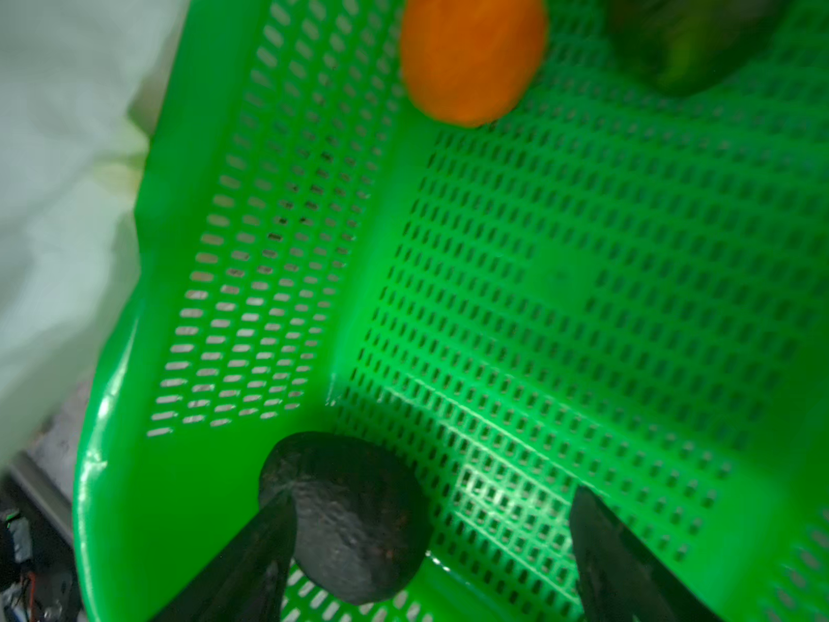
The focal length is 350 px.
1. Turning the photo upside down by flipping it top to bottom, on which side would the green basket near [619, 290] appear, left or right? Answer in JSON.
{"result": "right"}
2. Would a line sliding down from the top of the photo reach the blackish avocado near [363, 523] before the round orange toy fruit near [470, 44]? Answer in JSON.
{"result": "no"}
